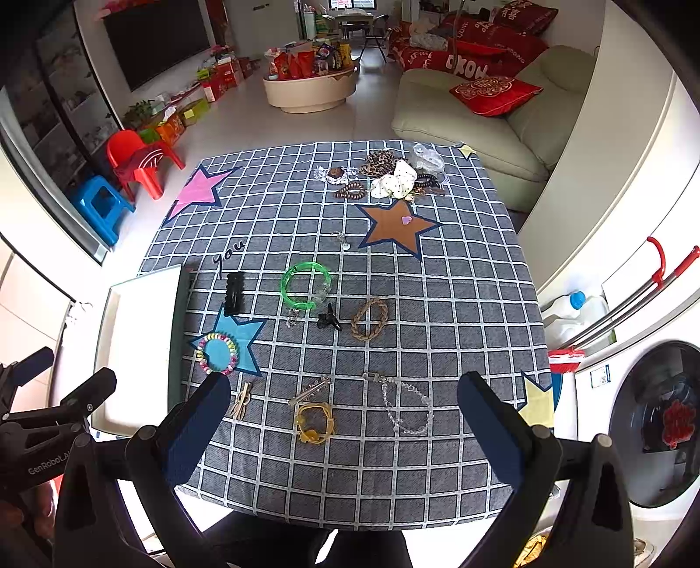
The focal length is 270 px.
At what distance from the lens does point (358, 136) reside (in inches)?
62.76

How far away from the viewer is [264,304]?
39.8cm

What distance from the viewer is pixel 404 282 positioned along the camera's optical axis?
398 mm

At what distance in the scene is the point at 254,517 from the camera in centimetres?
25.2

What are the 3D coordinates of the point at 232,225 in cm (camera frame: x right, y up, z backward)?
(-21.7, 14.2, -48.4)

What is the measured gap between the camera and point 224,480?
0.274 metres

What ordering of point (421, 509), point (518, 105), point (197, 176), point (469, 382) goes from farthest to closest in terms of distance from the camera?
point (518, 105), point (197, 176), point (421, 509), point (469, 382)

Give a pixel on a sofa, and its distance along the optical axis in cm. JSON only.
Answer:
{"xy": [456, 125], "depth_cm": 77.4}

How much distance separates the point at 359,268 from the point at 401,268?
0.213 ft

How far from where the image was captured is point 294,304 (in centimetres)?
38.4

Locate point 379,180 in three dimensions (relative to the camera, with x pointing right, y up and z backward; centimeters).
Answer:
(7.0, 22.1, -46.9)

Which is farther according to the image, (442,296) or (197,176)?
(197,176)

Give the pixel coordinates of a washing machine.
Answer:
(647, 420)

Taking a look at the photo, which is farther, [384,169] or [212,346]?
[384,169]

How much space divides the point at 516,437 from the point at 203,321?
430mm

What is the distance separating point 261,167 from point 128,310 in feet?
1.447

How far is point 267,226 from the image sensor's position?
1.550 ft

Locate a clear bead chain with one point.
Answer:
[404, 404]

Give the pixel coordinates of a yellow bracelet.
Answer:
(314, 423)

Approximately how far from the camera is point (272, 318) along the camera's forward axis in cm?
38.6

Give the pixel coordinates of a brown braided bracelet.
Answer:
(370, 319)

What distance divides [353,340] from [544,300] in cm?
80.7
